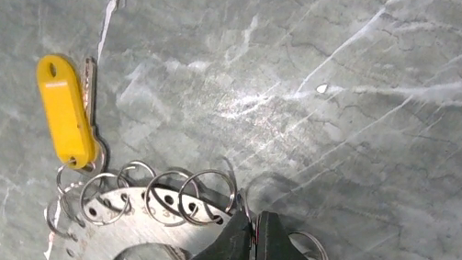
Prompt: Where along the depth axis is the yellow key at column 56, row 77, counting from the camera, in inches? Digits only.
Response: 6.5

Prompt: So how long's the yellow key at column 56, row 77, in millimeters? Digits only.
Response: 48

